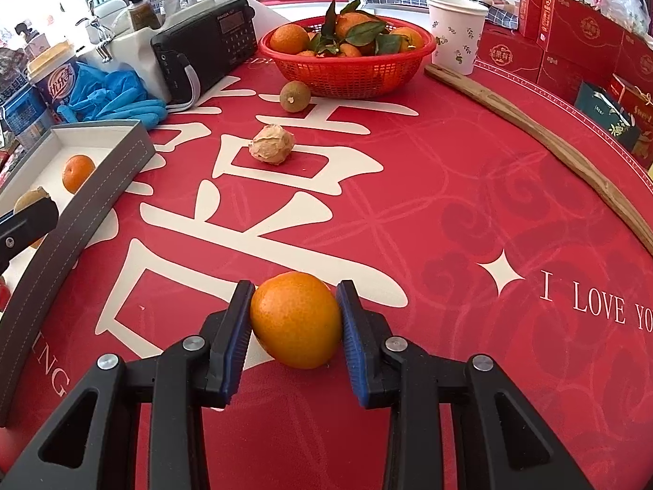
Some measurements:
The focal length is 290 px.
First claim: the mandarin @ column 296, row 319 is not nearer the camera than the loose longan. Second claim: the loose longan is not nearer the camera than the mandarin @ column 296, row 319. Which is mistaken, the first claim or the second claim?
The first claim.
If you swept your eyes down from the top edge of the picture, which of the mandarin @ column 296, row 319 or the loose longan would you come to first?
The loose longan.
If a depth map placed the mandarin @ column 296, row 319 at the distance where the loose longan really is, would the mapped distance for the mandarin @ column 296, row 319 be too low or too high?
Too high.
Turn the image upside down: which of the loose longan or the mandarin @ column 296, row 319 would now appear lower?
The loose longan.
